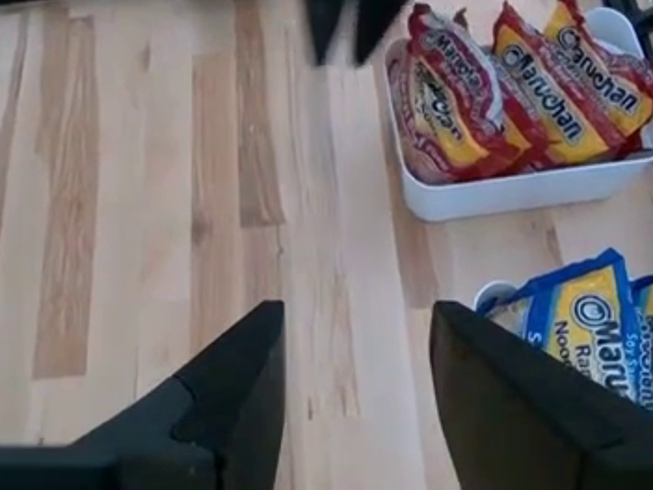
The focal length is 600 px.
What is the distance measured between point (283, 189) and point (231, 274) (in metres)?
0.089

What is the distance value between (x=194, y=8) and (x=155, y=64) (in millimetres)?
76

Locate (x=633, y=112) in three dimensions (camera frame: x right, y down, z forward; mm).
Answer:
(223, -96, 441)

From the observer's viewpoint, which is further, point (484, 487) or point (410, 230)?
point (410, 230)

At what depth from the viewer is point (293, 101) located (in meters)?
0.564

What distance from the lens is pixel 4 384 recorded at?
1.599ft

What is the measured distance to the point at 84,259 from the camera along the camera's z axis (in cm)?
52.1

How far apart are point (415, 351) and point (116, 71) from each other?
395mm

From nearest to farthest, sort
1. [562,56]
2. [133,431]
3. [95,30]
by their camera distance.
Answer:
[133,431], [562,56], [95,30]

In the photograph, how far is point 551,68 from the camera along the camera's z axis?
44.8 cm

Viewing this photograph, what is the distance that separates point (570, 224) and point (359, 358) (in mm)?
208

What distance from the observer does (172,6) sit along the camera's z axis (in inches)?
24.07

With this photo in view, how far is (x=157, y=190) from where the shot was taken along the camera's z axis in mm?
541

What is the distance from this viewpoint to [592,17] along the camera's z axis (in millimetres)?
520

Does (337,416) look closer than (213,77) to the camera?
Yes

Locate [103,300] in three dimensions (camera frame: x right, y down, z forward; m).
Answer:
(-0.191, 0.047, 0.508)

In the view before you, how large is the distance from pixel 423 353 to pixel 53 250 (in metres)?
0.333

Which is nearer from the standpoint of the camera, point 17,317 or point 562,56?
point 562,56

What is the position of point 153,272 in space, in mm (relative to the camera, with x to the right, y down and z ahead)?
(-149, 24, 514)

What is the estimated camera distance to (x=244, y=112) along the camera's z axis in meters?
0.563

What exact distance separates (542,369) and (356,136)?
48.3cm

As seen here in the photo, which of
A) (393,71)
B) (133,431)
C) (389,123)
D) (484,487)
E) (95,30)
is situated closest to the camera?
(133,431)

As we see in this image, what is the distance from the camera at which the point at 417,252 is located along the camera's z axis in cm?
50.8
